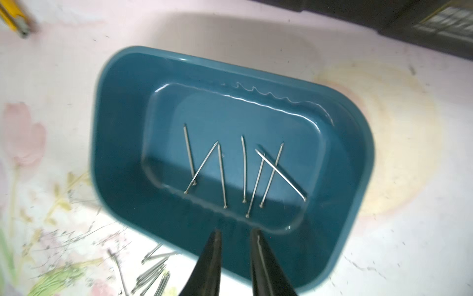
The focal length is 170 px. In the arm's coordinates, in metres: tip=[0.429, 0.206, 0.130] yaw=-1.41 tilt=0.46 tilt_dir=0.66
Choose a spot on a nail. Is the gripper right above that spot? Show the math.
Nail: at (258, 152)
Spot straight below the gripper: (255, 184)
Offset right in the image ~ 0.003 m
Offset up in the image ~ 0.036 m
Image right, in the arm's axes = (cos(yaw), sin(yaw)) = (cos(-1.41), sin(-1.41)) = (0.160, -0.987)
Image up, in the arm's axes = (-sin(yaw), cos(yaw)) = (0.987, 0.160)
Move = offset right * image right + offset up * image up = 0.003 * (0.160, -0.987) + 0.036 * (0.987, 0.160) = (0.036, 0.003) m
New position = tip + move = (0.429, 0.206) + (0.036, 0.003) = (0.465, 0.209) m
Distance to move = sqrt(0.036**2 + 0.003**2) = 0.036 m
Lined up (within 0.02 m)? 0.036 >= 0.02, so no
